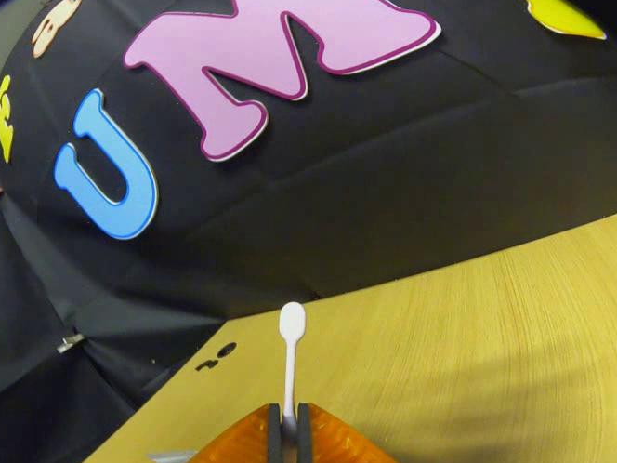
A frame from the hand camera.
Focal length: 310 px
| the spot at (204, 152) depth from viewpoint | 16.2 inches. |
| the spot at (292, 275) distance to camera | 20.7 inches. |
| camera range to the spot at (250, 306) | 24.2 inches. |
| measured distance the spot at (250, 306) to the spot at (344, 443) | 21.9 inches. |
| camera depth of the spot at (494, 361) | 8.1 inches. |
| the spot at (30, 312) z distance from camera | 25.3 inches. |
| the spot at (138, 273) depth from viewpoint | 25.4 inches. |
